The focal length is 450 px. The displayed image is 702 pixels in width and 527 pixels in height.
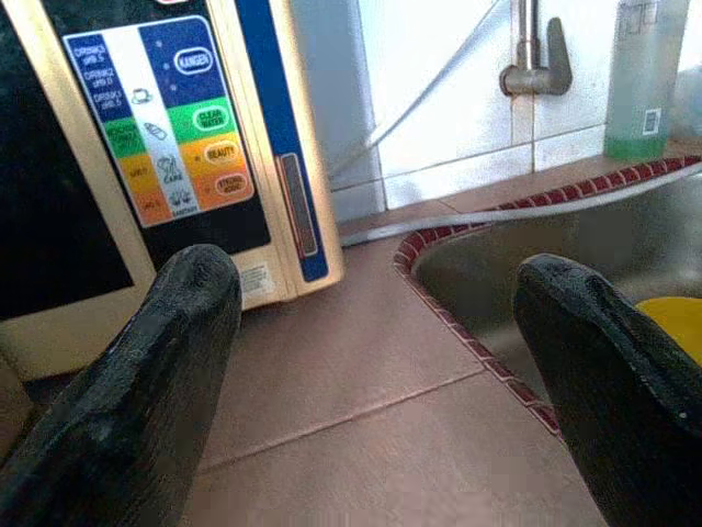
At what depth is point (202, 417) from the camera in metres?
0.08

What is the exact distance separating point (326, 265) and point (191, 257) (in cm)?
21.3

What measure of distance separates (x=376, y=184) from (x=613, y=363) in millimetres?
410

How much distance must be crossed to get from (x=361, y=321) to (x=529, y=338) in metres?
0.21

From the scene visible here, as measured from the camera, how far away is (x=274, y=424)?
0.764ft

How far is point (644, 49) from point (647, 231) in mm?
187

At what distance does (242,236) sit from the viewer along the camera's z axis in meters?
0.27

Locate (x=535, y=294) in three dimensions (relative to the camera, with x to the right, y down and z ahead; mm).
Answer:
(37, 7, 91)

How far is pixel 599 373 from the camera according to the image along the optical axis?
0.233ft

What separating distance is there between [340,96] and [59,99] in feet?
0.85

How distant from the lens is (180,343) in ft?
0.22

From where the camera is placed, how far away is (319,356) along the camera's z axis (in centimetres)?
27.7

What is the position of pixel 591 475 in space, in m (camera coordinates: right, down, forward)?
(0.040, 0.036, 0.074)

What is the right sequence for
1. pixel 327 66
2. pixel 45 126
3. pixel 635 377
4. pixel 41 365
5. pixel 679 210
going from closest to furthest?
pixel 635 377, pixel 45 126, pixel 41 365, pixel 327 66, pixel 679 210

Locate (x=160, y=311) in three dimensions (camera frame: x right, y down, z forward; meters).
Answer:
(-0.032, 0.008, 0.072)

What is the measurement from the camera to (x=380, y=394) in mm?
241

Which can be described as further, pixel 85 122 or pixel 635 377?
pixel 85 122

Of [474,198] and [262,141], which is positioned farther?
[474,198]

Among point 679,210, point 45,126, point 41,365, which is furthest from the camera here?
point 679,210

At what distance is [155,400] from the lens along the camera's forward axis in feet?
0.20

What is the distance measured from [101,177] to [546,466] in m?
0.26

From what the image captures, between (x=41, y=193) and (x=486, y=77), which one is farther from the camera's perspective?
(x=486, y=77)

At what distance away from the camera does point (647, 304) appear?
1.407 ft
